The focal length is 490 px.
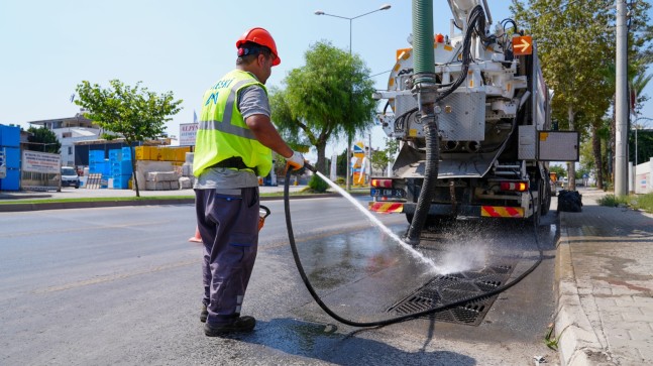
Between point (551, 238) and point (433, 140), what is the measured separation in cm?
398

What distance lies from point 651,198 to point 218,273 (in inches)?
588

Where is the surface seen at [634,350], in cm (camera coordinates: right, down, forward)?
(167, 91, 267)

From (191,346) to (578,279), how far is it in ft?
11.1

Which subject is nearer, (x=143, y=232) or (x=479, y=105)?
(x=479, y=105)

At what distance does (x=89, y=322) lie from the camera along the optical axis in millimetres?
3533

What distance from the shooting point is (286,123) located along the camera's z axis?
93.3 ft

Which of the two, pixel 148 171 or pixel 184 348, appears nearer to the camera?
pixel 184 348

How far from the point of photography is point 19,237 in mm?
7941

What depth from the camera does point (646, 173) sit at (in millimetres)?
29016

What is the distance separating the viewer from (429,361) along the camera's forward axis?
114 inches

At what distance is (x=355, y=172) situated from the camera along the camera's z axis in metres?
48.5

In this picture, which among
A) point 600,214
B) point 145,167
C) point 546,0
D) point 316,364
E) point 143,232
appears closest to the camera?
point 316,364

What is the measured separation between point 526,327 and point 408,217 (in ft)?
18.6

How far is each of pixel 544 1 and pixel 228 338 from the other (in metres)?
26.0

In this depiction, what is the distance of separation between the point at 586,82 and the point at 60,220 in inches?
909

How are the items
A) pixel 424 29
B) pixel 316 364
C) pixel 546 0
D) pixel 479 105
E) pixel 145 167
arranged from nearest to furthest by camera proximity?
pixel 316 364
pixel 424 29
pixel 479 105
pixel 546 0
pixel 145 167

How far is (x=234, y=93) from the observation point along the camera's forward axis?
3.21 meters

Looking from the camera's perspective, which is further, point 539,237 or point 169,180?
point 169,180

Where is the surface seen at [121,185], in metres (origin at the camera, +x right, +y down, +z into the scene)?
(-12.79, 0.13, 30.72)

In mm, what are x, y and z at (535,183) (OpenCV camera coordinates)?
(3646, 0, 8586)

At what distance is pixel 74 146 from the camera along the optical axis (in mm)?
66750

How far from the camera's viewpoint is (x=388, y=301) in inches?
166
